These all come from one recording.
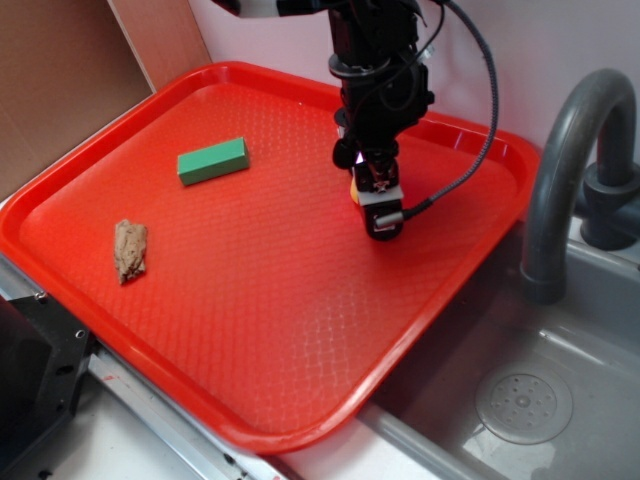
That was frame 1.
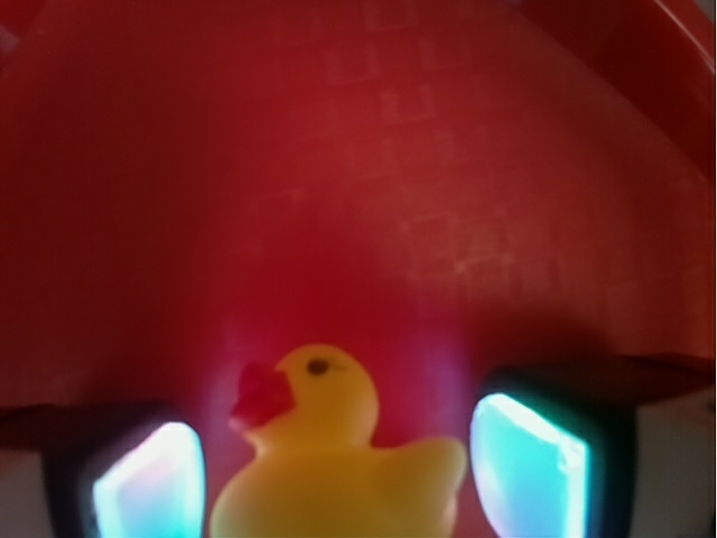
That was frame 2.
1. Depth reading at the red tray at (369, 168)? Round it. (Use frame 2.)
The red tray at (369, 168) has a depth from the camera of 7 cm.
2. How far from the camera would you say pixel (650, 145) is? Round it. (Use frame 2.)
Seen from the camera, pixel (650, 145) lies at a depth of 7 cm.
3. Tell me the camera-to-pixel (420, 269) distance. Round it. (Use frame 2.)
Relative to the camera, pixel (420, 269) sits at a depth of 7 cm.
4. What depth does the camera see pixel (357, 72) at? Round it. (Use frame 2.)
Pixel (357, 72) lies at roughly 7 cm from the camera.
